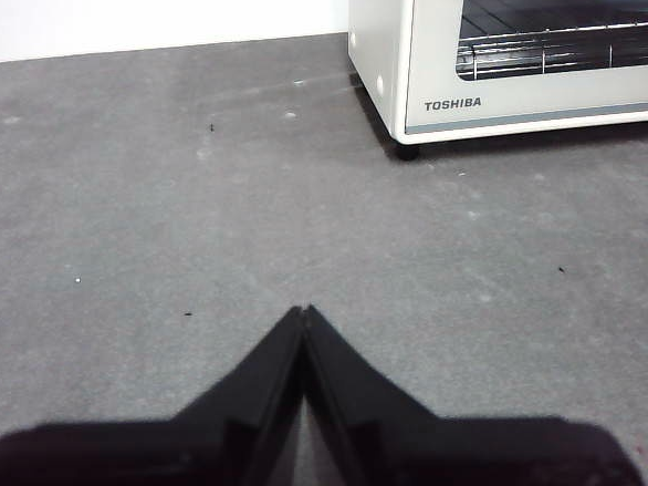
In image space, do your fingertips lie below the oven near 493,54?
yes
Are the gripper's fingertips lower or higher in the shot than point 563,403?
higher
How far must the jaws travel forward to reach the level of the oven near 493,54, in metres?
0.254 metres
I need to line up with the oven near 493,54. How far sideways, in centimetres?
12.8 centimetres right
